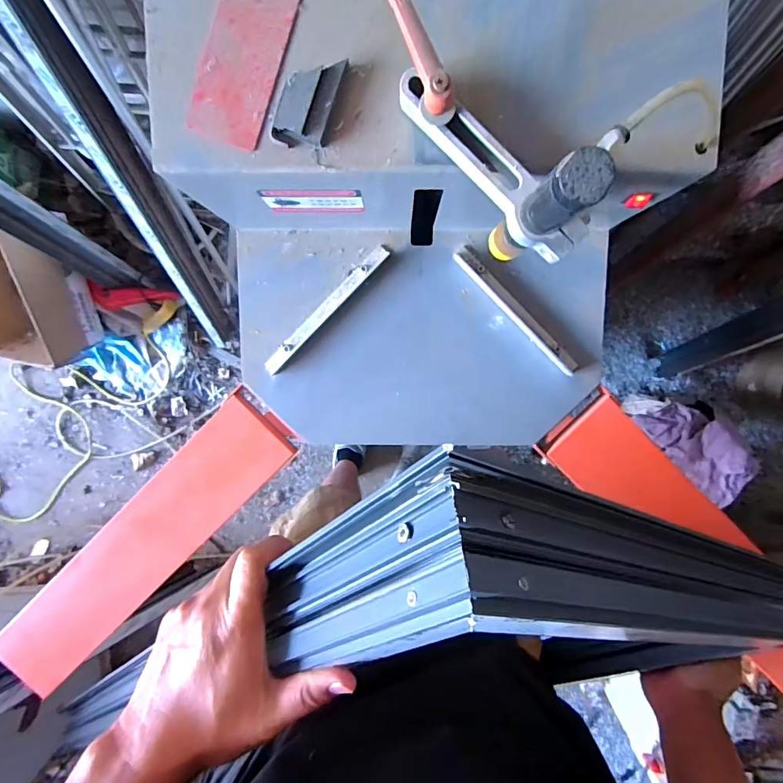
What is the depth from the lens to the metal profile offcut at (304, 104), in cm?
37.8
